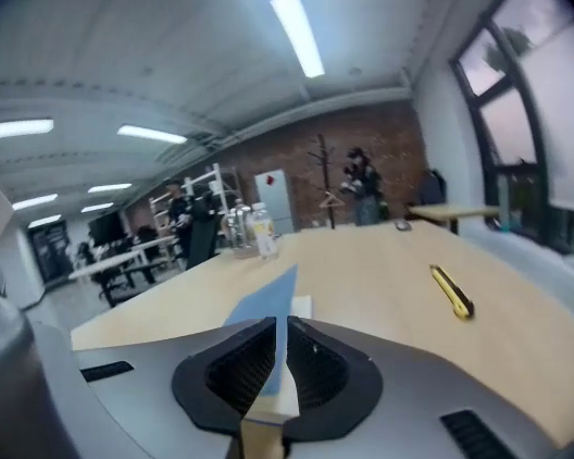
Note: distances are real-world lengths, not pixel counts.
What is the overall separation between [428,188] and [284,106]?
297.6 cm

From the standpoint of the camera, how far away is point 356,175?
7.069ft

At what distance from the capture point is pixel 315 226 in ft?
10.872

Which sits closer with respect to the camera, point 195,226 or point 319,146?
point 195,226

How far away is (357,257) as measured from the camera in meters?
0.453

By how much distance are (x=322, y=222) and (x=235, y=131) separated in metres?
2.732

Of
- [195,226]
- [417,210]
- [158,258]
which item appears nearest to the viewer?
[195,226]

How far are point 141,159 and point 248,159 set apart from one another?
263.1cm

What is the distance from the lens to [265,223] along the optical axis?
53.1 cm

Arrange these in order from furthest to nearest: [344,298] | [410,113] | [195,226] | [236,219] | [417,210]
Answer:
[410,113] → [417,210] → [195,226] → [236,219] → [344,298]

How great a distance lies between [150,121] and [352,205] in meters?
3.870

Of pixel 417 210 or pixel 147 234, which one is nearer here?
pixel 417 210

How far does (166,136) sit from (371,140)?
142.48 inches

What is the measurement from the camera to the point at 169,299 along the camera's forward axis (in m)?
0.359

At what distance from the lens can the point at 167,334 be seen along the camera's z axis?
22.2 centimetres

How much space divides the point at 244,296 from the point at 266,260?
229 mm

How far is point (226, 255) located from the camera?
0.727 metres

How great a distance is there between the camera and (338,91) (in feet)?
8.193

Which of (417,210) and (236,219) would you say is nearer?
(236,219)

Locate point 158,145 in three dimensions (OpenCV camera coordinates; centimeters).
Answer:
(-272.9, -185.3, 277.0)

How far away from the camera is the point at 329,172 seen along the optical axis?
10.007 feet

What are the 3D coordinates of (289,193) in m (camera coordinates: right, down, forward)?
(0.053, -0.674, 3.013)

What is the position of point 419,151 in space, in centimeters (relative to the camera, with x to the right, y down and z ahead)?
(238.4, -142.4, 240.1)
